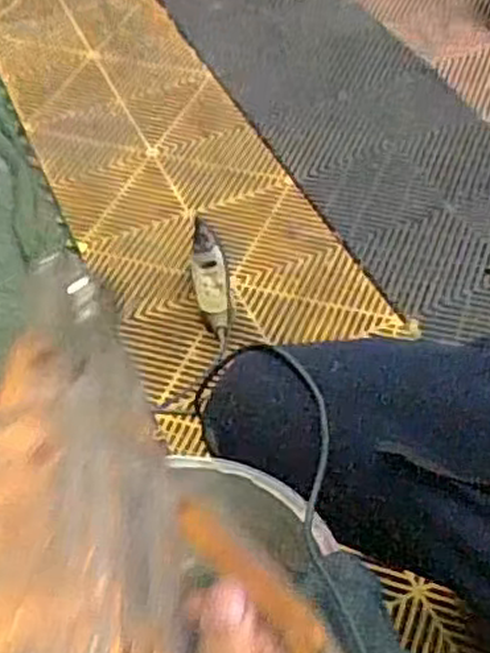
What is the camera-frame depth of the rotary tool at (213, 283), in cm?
123.2
